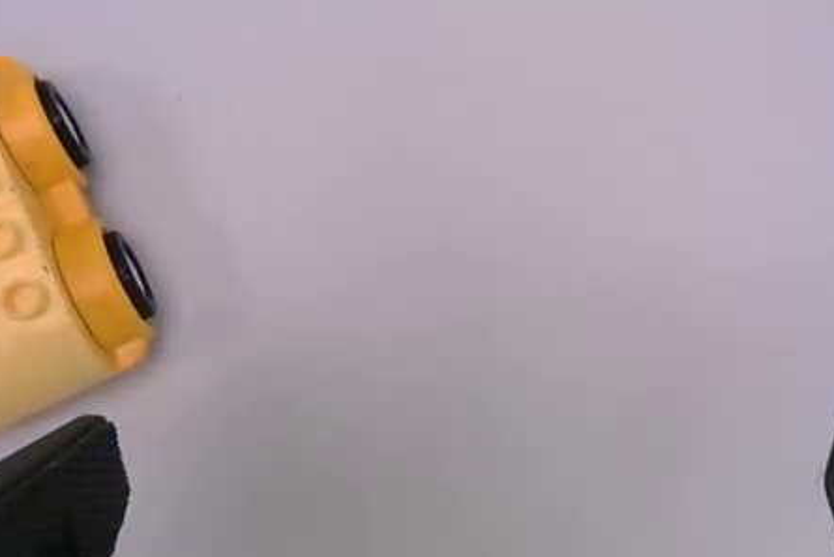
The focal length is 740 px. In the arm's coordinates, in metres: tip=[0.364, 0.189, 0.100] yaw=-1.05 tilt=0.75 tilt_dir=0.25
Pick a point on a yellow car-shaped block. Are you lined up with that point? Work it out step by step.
Yellow car-shaped block: at (19, 302)
Spot straight below the gripper: (367, 415)
Gap right in the image ≈ -0.088 m
Gap up in the image ≈ 0.028 m
Image right, in the arm's axes = (cos(yaw), sin(yaw)) = (cos(-1.05), sin(-1.05)) = (0.498, -0.867)
Image up, in the arm's axes = (-sin(yaw), cos(yaw)) = (0.867, 0.498)
Move = gap right × image right + gap up × image up = -0.088 × (0.498, -0.867) + 0.028 × (0.867, 0.498) = (-0.020, 0.090) m
New position = tip + move = (0.364, 0.189) + (-0.020, 0.090) = (0.344, 0.279) m
Length of the move = √((-0.020)² + 0.090²) = 0.092 m
Lined up (within 0.02 m)? 0.092 ≥ 0.02, so no
